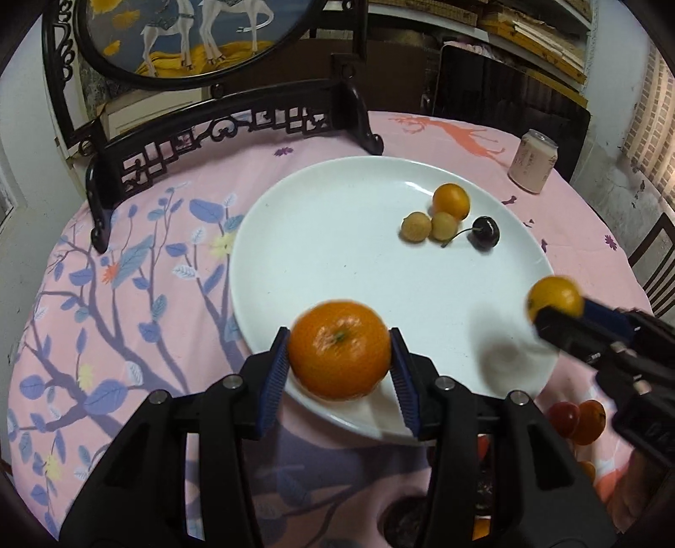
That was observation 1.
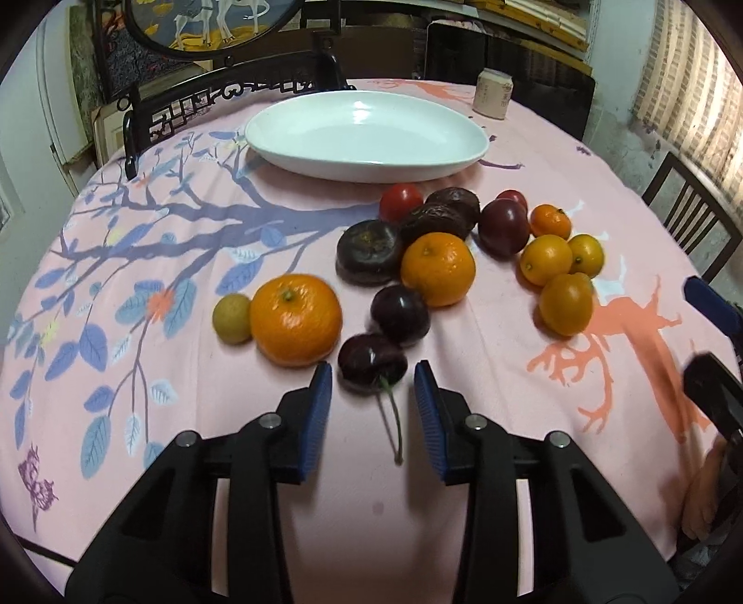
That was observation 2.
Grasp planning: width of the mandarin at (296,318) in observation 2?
4.3 centimetres
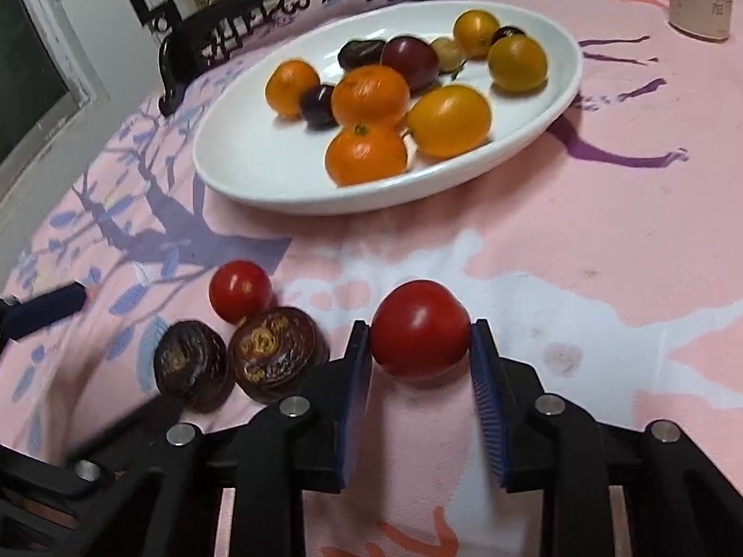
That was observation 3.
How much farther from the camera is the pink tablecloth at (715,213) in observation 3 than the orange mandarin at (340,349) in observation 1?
4.9 centimetres
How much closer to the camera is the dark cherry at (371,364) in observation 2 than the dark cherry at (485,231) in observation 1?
8.6 centimetres
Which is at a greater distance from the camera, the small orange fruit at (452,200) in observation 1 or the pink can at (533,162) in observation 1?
The pink can
